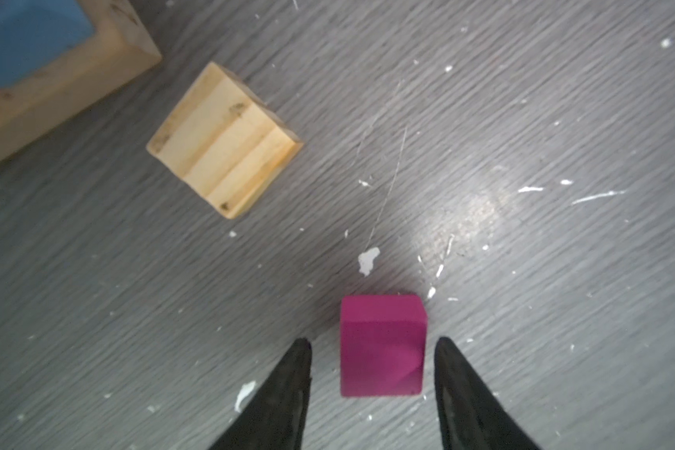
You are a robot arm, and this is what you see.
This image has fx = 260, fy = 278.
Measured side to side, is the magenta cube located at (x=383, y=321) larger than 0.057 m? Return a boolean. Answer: False
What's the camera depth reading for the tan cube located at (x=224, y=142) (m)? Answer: 0.074
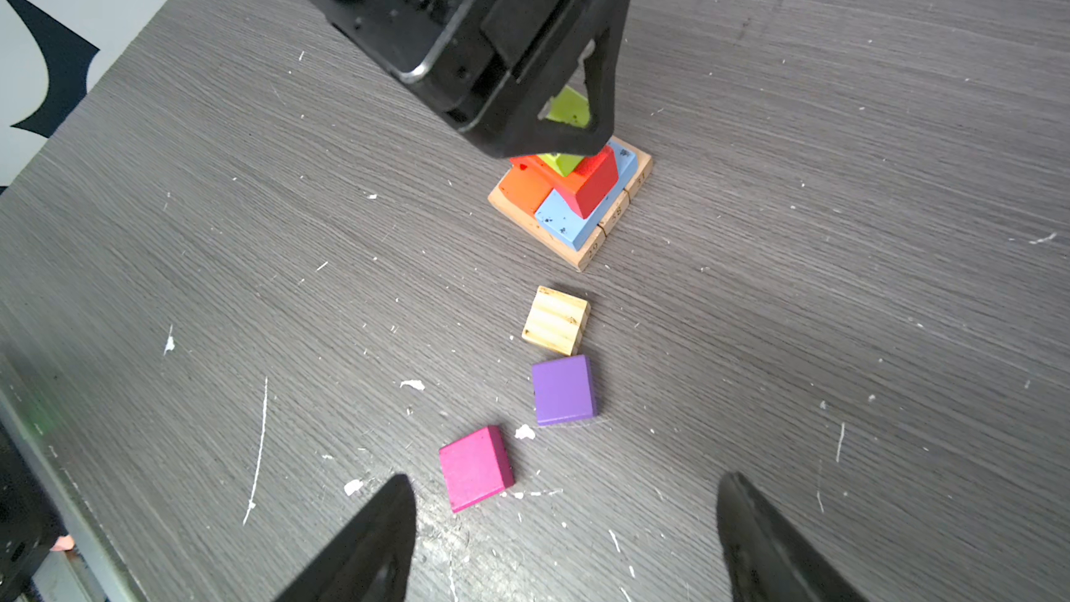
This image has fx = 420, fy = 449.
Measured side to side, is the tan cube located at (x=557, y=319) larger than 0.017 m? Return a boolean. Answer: True
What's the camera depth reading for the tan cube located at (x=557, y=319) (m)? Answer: 0.228
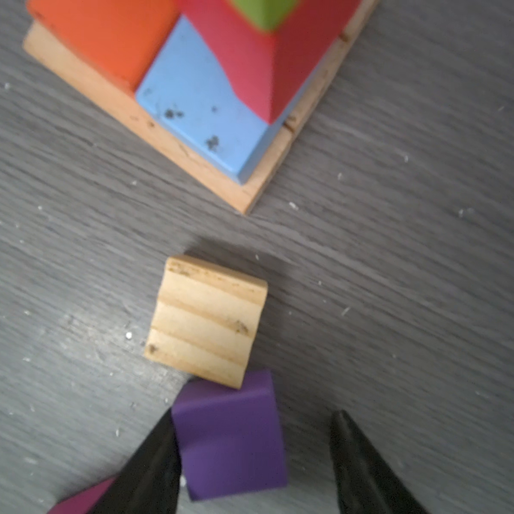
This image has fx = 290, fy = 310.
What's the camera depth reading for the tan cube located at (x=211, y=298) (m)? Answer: 0.082
